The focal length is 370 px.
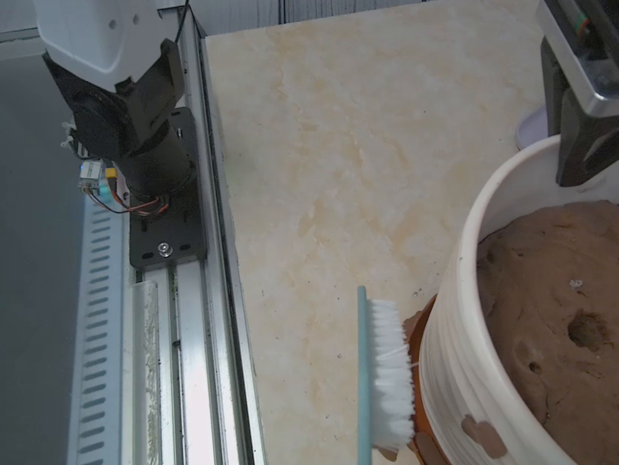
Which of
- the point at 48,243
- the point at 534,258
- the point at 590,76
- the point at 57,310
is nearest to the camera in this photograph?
the point at 590,76

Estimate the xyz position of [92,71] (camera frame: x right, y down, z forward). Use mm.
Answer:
(-149, -103, 294)

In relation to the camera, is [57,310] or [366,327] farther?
[57,310]

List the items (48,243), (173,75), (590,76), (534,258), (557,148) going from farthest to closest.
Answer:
(48,243), (173,75), (534,258), (557,148), (590,76)

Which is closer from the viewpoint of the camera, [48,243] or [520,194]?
[520,194]

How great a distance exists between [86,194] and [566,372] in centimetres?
44.4

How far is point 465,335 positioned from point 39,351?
0.37m

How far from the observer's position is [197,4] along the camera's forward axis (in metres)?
0.62

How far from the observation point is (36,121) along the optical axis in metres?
0.51

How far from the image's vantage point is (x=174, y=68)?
1.133 feet

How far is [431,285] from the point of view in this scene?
0.34 meters

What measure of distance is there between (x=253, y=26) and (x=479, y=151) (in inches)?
16.80

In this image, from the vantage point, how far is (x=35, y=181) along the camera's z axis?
46.1 cm

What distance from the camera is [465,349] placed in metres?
0.14

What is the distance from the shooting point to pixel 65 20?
0.28 m

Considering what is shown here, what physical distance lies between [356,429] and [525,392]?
0.498 ft

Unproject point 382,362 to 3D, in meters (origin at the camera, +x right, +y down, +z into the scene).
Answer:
(0.022, 0.036, 0.106)

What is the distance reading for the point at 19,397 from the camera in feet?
1.11

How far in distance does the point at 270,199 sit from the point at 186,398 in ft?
0.65

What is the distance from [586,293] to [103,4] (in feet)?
1.12

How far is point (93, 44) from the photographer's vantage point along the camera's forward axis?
0.28 meters

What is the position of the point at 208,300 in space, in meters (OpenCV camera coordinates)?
(-0.093, 0.063, 0.367)
